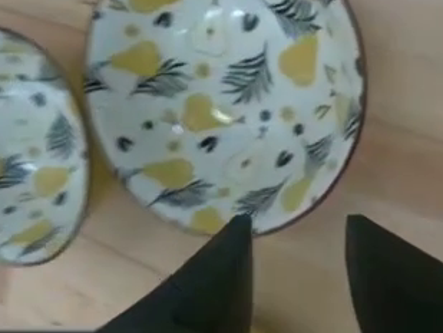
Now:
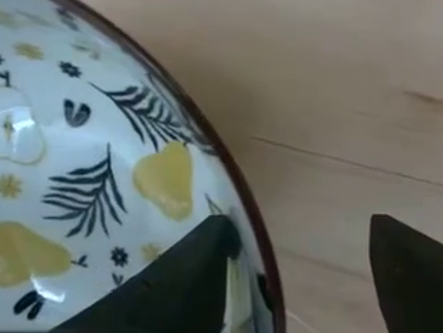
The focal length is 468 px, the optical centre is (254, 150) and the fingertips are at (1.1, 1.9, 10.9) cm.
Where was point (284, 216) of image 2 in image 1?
[382, 92]
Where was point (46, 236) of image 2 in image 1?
[220, 103]
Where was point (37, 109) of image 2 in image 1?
[227, 20]
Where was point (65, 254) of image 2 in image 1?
[230, 115]
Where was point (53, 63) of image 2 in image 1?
out of view
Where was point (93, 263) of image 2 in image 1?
[248, 120]
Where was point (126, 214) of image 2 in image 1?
[273, 86]
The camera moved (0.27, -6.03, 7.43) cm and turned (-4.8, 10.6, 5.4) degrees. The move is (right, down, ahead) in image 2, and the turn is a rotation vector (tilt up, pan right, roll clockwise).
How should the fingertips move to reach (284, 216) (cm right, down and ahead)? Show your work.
In image 1: (382, 92)
Lens distortion: small
Corrected for the turn = (382, 92) rotated by (4.8, -10.6, -5.4) degrees = (286, 46)
Disparity in y = 46 − 216 = -170 px
Pixels from centre = 46 − 150 = -104 px
Depth = (focal length × move down − pixels from centre × move ahead) / disparity = (468 × (-6.03) − (-104) × 7.43) / (-170) = (-2822.04 − (-772.72)) / (-170) = -2049.32 / (-170) = 12.1 cm
Right of the camera = (x − centre x) × depth / focal length = (284 − 254) × 12.1 / 468 = 0.8 cm
Down from the camera = (y − centre y) × depth / focal length = (216 − 150) × 12.1 / 468 = 1.7 cm
From the fingertips = (right, down, depth) − fingertips = (0.8, 1.7, 12.1) − (1.1, 1.9, 10.9) = (-0.3, -0.2, 1.2) cm
Would closing now pinch that exact spot? maybe
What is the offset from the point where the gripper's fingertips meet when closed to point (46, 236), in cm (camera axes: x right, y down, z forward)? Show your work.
In image 1: (220, 103)
Lens distortion: small
Corrected for the turn = (220, 103) rotated by (4.8, -10.6, -5.4) degrees = (123, 69)
Disparity in y = 69 − 236 = -167 px
Pixels from centre = 69 − 150 = -81 px
Depth = (focal length × move down − pixels from centre × move ahead) / disparity = (468 × (-6.03) − (-81) × 7.43) / (-167) = (-2822.04 − (-601.83)) / (-167) = -2220.21 / (-167) = 13.3 cm
Right of the camera = (x − centre x) × depth / focal length = (46 − 254) × 13.3 / 468 = -5.9 cm
Down from the camera = (y − centre y) × depth / focal length = (236 − 150) × 13.3 / 468 = 2.4 cm
From the fingertips = (right, down, depth) − fingertips = (-5.9, 2.4, 13.3) − (1.1, 1.9, 10.9) = (-7.0, 0.5, 2.4) cm
Would closing now pinch that exact spot? no
